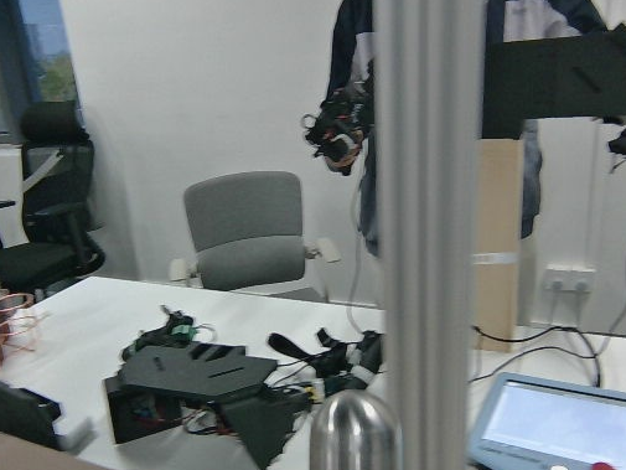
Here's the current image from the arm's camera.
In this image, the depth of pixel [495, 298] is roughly 104.9 centimeters.
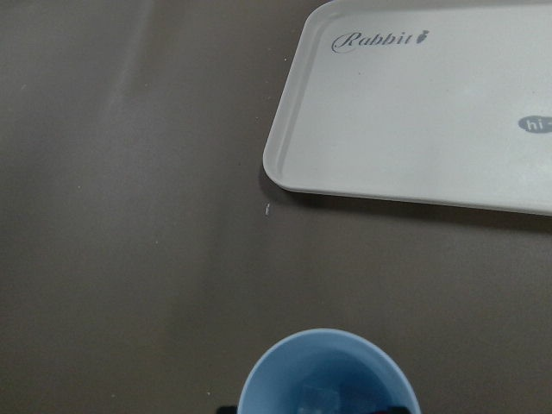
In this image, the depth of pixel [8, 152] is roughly 45.0 centimeters.
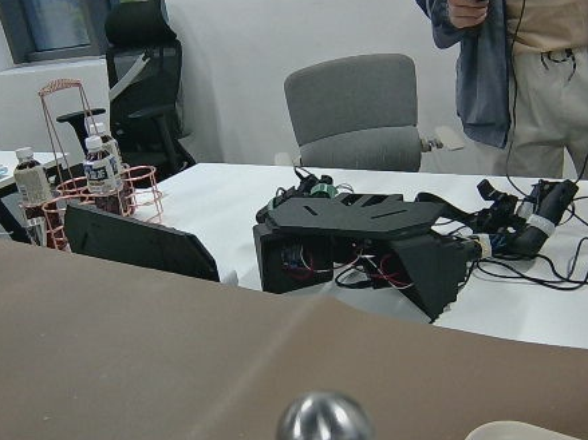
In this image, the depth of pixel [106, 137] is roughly 124.5 centimeters.
